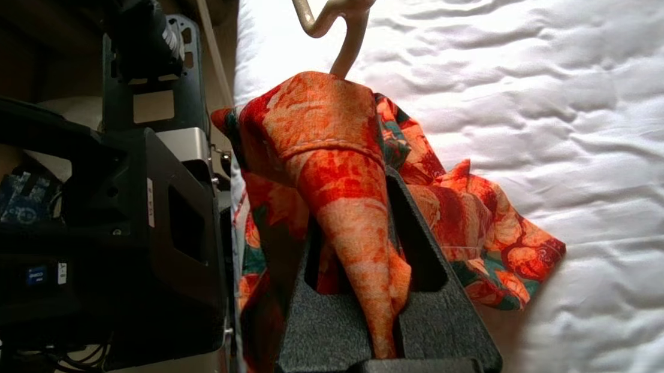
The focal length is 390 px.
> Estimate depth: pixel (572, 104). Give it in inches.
Somewhere near 20.4 in.
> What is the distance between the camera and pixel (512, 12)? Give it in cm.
The camera is 57.1 cm from pixel (512, 12).
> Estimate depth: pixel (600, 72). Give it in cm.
Close to 52.2 cm.
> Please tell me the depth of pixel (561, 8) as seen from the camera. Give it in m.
It's 0.558 m away.
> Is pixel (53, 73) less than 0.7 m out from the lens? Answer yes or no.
No.
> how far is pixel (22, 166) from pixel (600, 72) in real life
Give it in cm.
It's about 174.1 cm.
